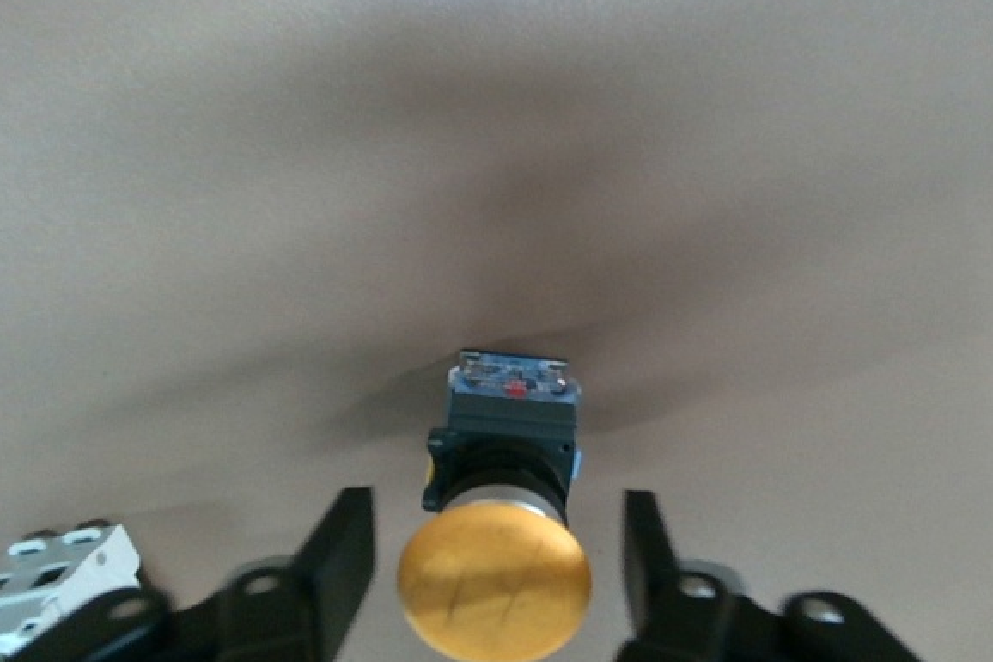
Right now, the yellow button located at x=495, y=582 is 1.5 inches from the gripper tips.
